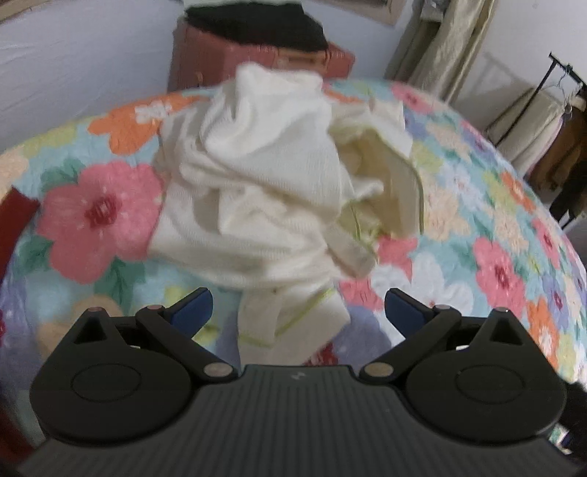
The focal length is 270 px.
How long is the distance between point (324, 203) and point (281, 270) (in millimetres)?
69

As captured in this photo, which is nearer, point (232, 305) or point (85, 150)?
point (232, 305)

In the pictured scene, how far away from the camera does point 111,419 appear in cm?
3.6

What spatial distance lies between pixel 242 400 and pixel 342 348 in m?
0.185

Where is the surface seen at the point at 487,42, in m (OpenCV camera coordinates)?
(1.049, -1.030, 0.961)

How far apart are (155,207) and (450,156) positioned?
1.885ft

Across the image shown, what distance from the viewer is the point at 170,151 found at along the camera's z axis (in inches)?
10.56

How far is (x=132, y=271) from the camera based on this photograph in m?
0.202

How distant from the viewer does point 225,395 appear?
0.051m

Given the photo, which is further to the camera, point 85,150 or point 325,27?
point 325,27

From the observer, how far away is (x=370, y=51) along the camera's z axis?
1.077 meters

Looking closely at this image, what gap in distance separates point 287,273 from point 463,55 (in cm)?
144.5

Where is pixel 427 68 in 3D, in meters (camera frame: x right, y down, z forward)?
(0.616, -0.756, 1.021)

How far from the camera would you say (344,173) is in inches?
8.11

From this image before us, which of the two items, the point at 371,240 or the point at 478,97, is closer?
the point at 371,240

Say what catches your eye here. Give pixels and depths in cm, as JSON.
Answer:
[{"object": "dark cloth", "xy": [256, 26], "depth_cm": 49.5}, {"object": "cream garment", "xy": [256, 183], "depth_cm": 21.0}, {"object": "reddish box", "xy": [206, 55], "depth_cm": 48.4}]

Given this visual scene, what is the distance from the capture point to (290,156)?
211mm

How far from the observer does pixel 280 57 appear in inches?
20.43
